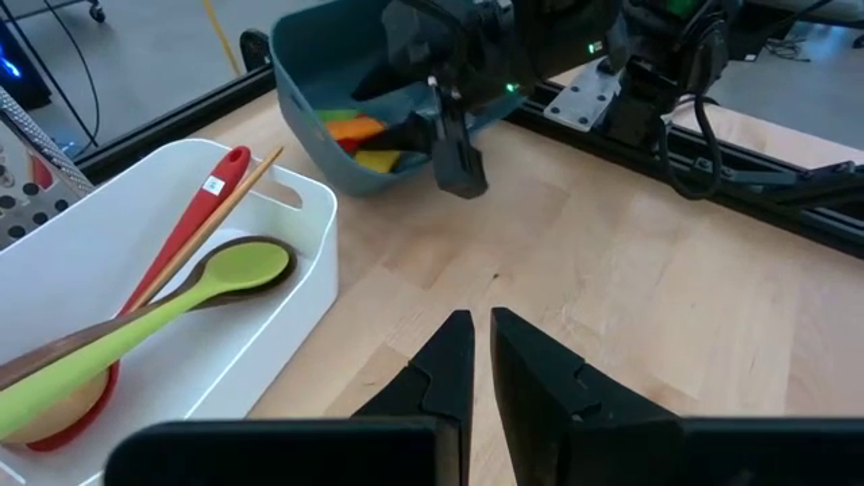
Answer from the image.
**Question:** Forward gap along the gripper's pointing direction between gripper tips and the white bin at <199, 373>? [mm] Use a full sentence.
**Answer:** Moving straight along its axis, the tool tip reaches the level of the white bin at <199, 373> after 126 millimetres.

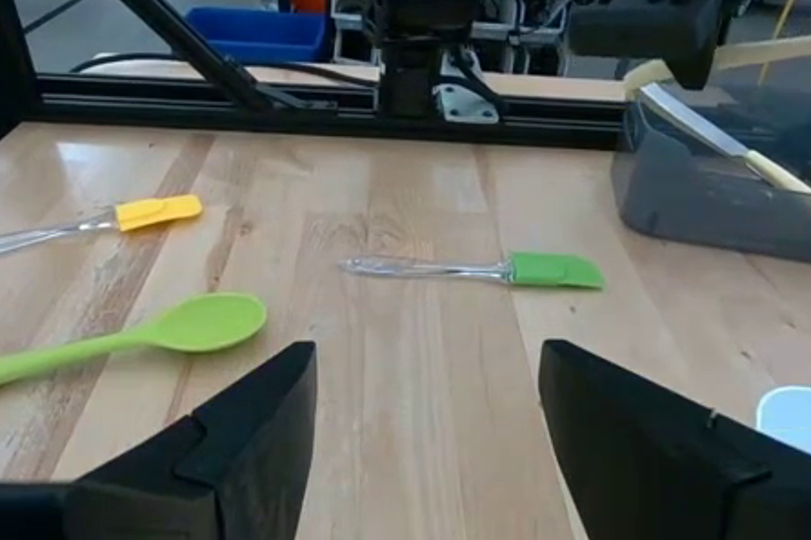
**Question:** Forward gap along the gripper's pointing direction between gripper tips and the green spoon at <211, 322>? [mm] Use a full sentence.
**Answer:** Moving straight along its axis, the tool tip reaches the level of the green spoon at <211, 322> after 204 millimetres.

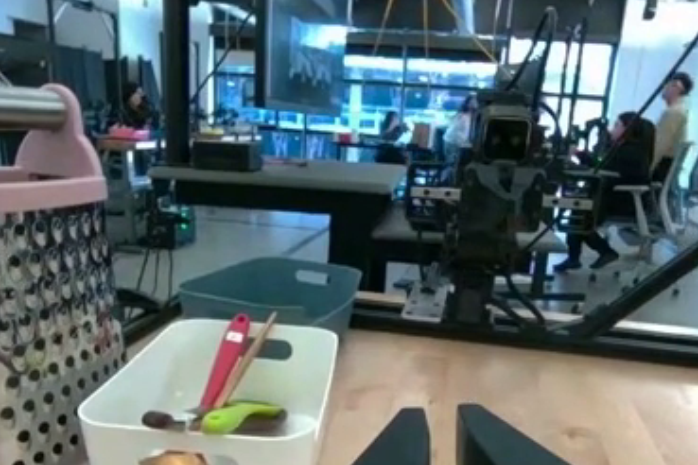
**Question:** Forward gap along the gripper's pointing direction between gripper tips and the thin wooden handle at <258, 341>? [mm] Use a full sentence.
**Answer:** Moving straight along its axis, the tool tip reaches the level of the thin wooden handle at <258, 341> after 357 millimetres.

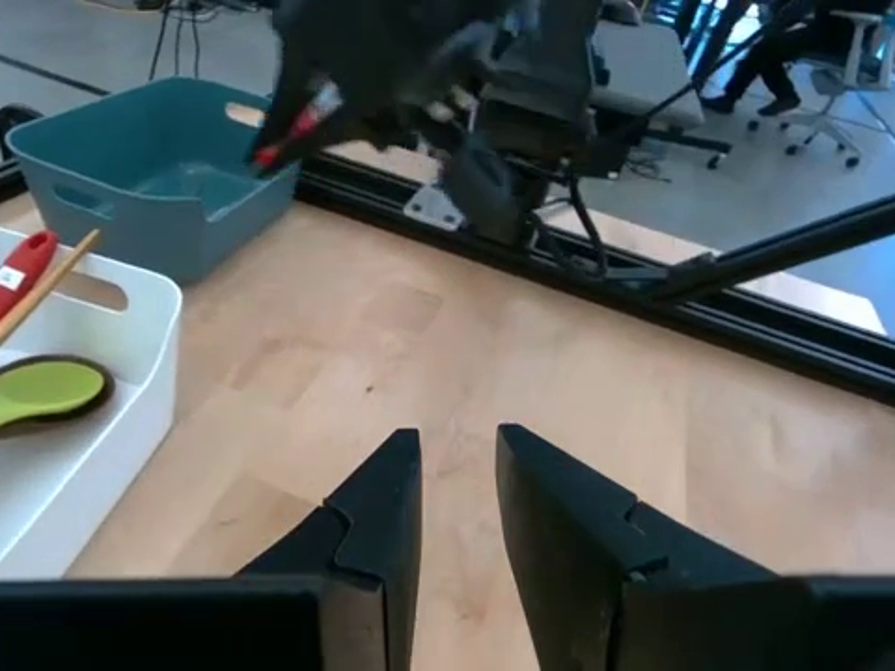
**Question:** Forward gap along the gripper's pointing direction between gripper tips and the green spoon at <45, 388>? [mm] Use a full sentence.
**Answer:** Moving straight along its axis, the tool tip reaches the level of the green spoon at <45, 388> after 176 millimetres.

